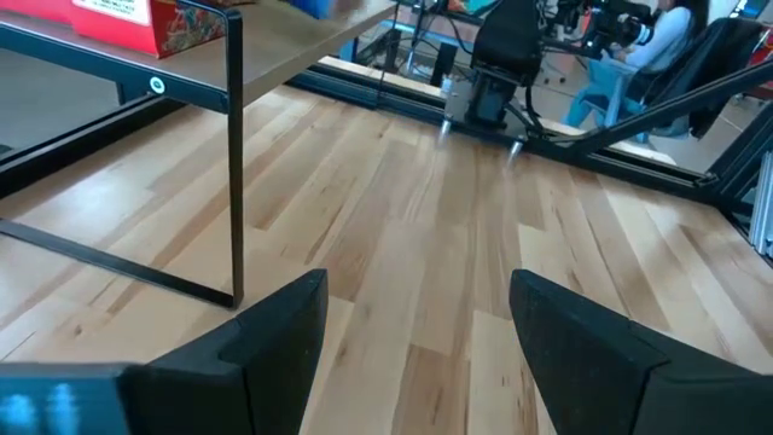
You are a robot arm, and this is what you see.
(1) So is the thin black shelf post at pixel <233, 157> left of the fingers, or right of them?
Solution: Left
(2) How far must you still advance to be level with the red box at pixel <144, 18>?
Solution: 9.9 cm
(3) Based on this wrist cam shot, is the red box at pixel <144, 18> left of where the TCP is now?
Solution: Yep
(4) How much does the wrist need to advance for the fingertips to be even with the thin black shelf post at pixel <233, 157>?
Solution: 9.5 cm
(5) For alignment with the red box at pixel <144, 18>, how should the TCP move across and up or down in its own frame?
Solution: 12.2 cm to the left, 8.2 cm up
